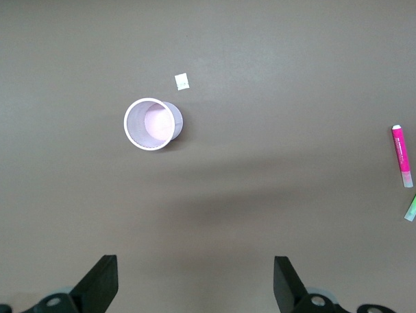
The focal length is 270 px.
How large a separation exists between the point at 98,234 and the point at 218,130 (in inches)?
14.57

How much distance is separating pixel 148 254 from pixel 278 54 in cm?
51.9

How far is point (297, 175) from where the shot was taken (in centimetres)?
55.7

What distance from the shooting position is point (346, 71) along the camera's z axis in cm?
51.2

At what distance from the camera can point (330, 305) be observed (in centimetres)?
9.9

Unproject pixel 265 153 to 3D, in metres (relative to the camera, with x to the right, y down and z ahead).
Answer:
(0.120, -0.006, 0.554)

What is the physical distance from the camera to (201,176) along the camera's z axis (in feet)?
1.886

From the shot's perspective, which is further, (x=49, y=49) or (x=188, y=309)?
(x=188, y=309)

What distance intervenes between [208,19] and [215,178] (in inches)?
12.54

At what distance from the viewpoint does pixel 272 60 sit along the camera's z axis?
0.520m

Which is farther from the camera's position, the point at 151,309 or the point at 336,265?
the point at 151,309

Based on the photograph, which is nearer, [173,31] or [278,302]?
[278,302]

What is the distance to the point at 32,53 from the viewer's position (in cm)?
55.8

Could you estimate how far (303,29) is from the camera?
0.506m

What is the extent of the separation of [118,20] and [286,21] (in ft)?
1.083

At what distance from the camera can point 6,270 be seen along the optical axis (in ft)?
2.156

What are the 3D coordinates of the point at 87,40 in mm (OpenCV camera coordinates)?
(-245, -236, 544)
